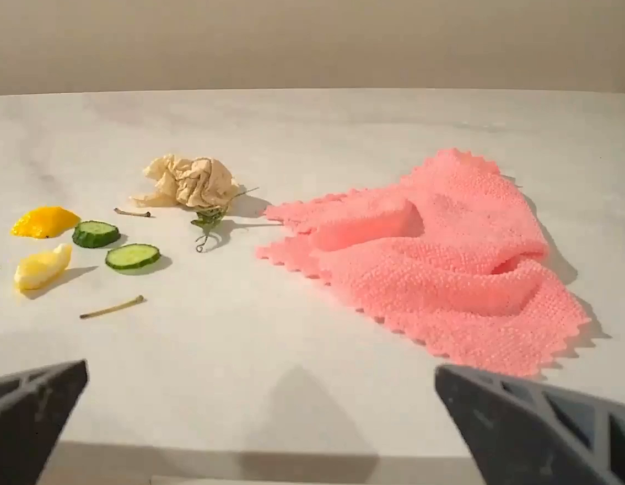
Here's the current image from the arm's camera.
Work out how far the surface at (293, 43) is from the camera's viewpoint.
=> 1054mm
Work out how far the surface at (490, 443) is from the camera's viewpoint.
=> 93mm
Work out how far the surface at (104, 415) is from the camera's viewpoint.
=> 168mm
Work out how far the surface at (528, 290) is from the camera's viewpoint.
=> 242mm
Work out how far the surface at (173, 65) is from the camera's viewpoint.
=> 1046mm
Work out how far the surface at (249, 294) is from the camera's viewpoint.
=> 246mm
